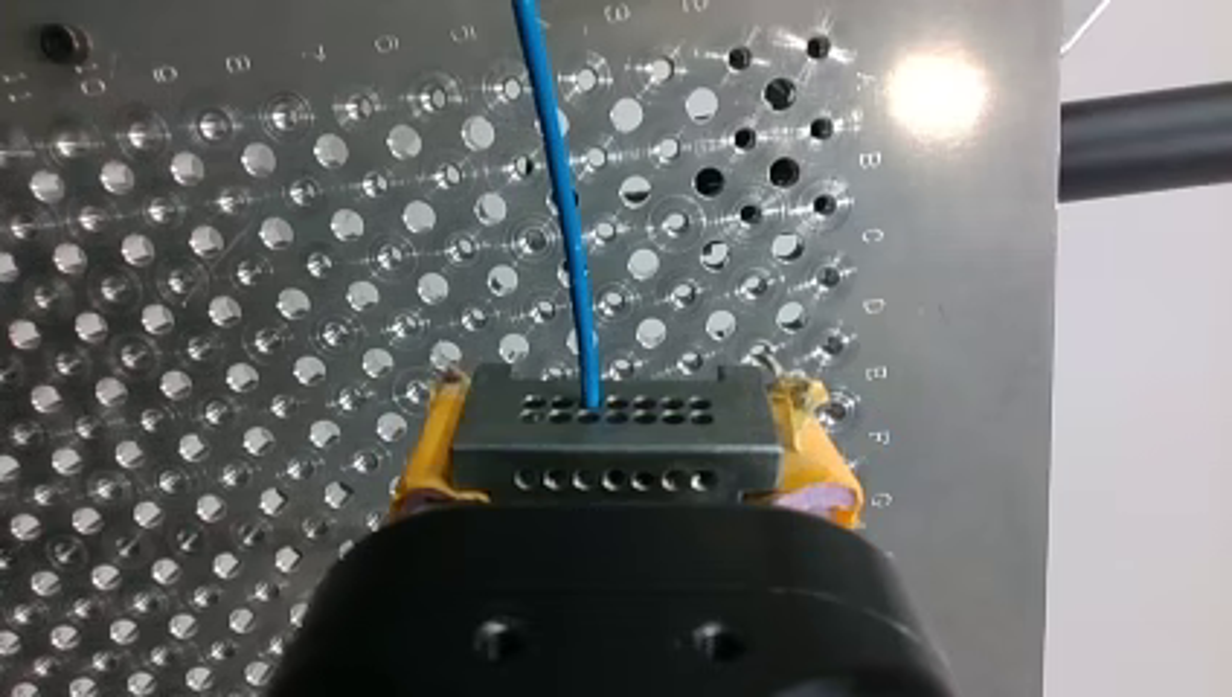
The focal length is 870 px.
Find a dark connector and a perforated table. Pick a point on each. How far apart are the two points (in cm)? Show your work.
Dark connector: pixel (611, 425), depth ≈ 11.5 cm
Perforated table: pixel (175, 288), depth ≈ 25.2 cm
Difference in the image plane ≈ 13.0 cm
Depth difference = 25.2 - 11.5 = 13.7 cm
Total distance = sqrt(difference in the image plane^2 + depth difference^2) = sqrt(13.0^2 + 13.7^2) = 18.9 cm
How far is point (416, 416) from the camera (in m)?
0.263
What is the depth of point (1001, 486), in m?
0.283
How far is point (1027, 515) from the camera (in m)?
0.285
